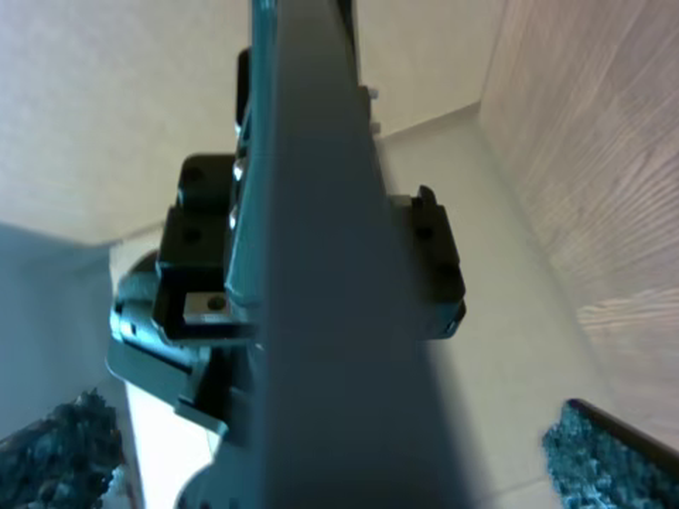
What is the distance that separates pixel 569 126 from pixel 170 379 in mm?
499

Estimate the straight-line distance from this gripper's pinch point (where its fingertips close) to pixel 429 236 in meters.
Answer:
0.07

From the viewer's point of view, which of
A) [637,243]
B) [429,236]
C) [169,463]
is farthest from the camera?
[169,463]

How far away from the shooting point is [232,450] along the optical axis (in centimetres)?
19.2

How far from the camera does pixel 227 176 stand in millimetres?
160

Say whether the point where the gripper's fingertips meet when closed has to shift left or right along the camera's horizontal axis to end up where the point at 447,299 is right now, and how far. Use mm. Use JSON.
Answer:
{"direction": "right", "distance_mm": 33}

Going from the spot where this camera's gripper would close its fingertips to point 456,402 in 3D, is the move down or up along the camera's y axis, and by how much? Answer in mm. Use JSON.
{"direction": "down", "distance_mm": 208}

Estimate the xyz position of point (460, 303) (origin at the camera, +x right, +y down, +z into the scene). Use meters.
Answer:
(0.038, 0.015, 0.142)

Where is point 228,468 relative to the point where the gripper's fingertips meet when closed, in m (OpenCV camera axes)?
(-0.046, 0.054, 0.094)

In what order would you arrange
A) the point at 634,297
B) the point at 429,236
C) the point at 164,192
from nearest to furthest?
the point at 429,236, the point at 634,297, the point at 164,192

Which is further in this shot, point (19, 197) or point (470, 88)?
point (470, 88)

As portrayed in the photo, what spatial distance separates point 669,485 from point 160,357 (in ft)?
0.69

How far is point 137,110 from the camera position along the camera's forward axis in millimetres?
523

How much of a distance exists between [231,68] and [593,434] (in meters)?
0.51

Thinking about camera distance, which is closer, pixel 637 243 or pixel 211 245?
pixel 211 245

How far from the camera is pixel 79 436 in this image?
80 millimetres

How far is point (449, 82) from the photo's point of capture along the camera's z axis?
0.70 meters

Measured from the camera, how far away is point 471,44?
0.62 meters

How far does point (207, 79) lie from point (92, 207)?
1.040 ft

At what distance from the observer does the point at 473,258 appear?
78.3 cm

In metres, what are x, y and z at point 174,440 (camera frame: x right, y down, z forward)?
(-0.289, 0.326, 0.804)

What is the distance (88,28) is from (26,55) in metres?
0.06

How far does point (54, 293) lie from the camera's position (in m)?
1.44

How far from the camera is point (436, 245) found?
147 millimetres

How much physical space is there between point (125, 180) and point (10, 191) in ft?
0.45

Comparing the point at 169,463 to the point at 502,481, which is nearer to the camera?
the point at 502,481

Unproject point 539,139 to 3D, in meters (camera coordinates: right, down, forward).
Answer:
(0.266, -0.153, 0.606)
